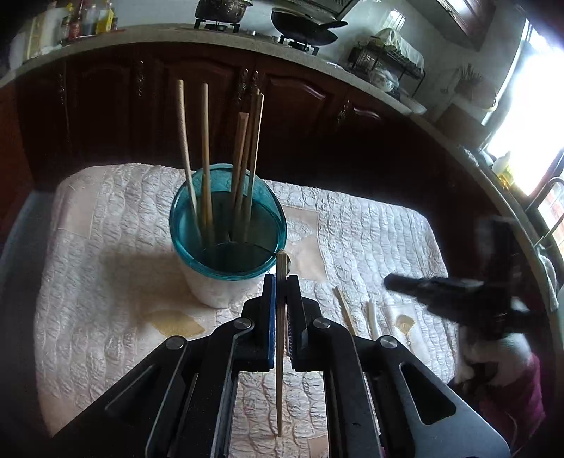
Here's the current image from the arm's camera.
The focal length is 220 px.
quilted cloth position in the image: (105, 247)
